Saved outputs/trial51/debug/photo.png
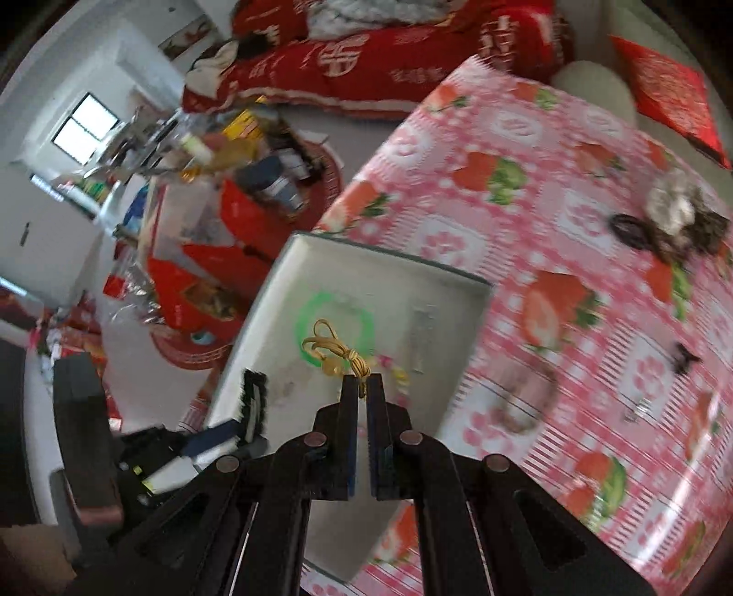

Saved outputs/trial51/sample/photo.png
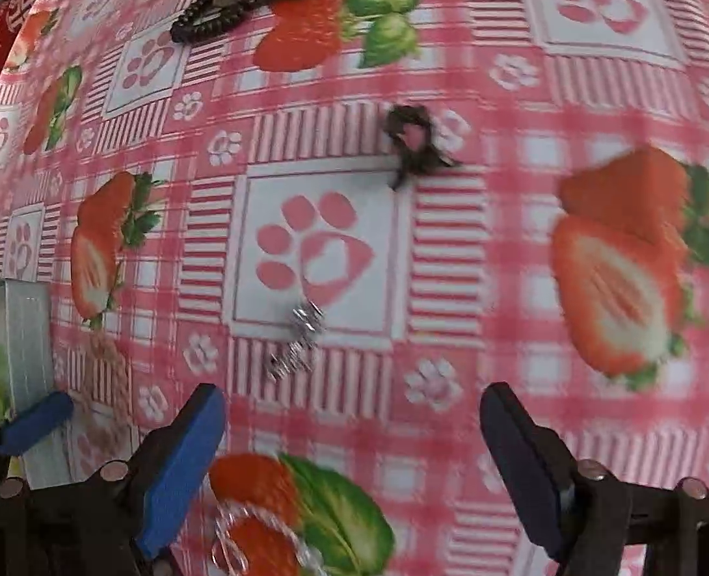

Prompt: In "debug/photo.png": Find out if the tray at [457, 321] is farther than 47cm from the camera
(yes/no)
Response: No

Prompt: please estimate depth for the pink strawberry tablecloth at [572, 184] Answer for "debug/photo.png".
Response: 23.6cm, roughly.

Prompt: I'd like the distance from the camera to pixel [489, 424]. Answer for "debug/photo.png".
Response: It's about 20.3cm away.

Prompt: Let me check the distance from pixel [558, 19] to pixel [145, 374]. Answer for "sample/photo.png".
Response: Around 25.3cm.

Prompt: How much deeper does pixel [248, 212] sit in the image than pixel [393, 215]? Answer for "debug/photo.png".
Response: 18.0cm behind.

